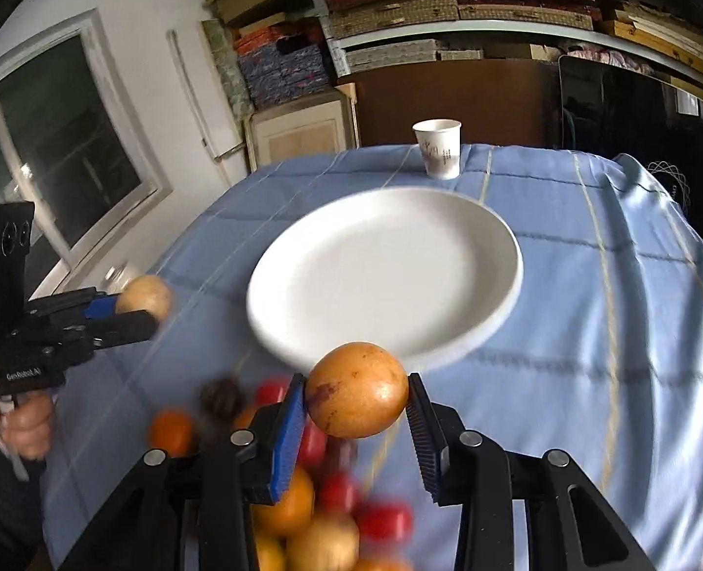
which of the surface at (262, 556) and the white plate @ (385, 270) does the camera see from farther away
white plate @ (385, 270)
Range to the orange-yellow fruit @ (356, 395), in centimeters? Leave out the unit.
10.0
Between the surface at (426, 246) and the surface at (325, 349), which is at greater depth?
surface at (426, 246)
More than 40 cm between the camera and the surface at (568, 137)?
Yes.
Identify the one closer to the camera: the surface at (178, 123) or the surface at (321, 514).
surface at (321, 514)
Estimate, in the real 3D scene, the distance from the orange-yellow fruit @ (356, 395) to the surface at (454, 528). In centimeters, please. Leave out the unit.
12.3
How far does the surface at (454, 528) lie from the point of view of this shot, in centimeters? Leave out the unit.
12.8
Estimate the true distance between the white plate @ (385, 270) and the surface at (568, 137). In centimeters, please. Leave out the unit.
107.1
